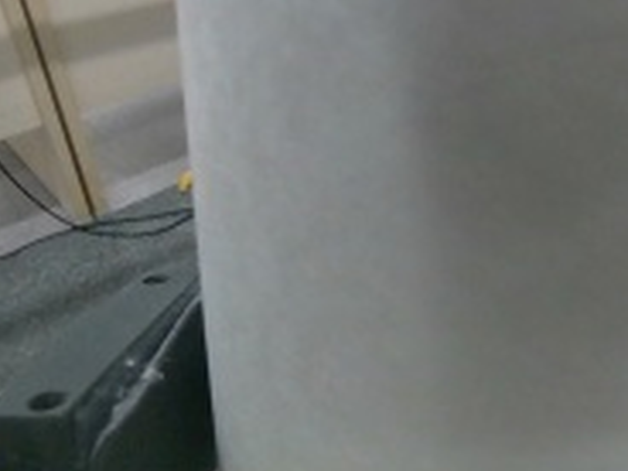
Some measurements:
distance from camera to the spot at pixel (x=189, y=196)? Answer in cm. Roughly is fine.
The distance between the lens and the spot at pixel (x=189, y=196) is 173 cm.
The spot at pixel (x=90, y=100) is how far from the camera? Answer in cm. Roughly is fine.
The spot at pixel (x=90, y=100) has a depth from the camera of 156 cm.
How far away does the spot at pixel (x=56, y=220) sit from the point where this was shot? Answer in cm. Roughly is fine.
From the lens, the spot at pixel (x=56, y=220) is about 165 cm away.
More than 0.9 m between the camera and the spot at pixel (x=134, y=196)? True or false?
True.
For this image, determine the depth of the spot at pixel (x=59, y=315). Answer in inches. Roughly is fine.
Along the camera's viewing axis, the spot at pixel (x=59, y=315) is 58 in out.
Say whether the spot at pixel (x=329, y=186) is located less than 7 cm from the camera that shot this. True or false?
True.
